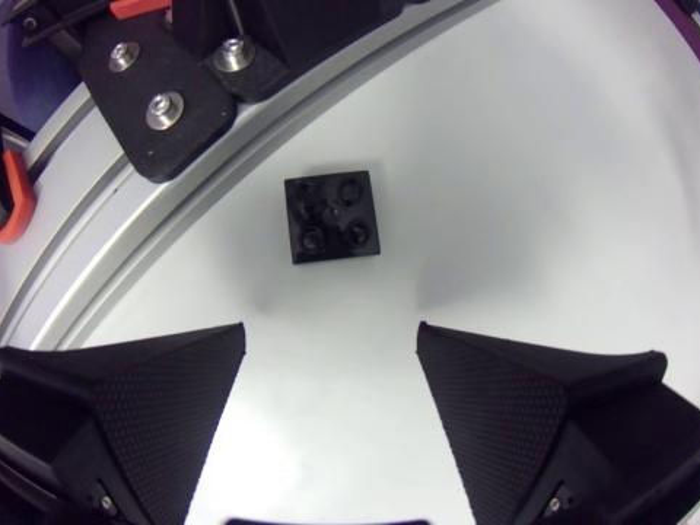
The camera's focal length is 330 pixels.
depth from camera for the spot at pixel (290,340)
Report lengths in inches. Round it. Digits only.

5

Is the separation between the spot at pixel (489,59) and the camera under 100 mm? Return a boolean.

false

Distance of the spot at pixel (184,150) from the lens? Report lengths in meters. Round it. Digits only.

0.09

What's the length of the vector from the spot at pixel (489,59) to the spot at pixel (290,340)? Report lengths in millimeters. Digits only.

178

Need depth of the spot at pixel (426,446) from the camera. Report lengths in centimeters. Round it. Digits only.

13

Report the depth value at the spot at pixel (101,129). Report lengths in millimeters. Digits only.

93

